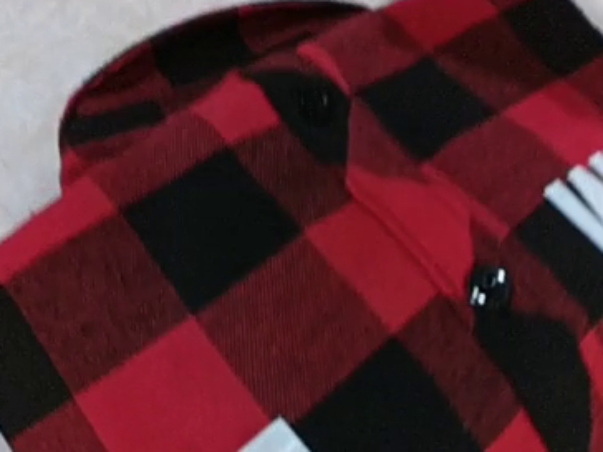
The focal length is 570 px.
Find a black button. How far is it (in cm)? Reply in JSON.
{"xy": [489, 283], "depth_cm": 15.2}
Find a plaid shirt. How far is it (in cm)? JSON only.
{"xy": [231, 350], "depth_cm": 14.6}
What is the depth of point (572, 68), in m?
0.210
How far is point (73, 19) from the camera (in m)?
0.239
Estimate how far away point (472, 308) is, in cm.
15.0
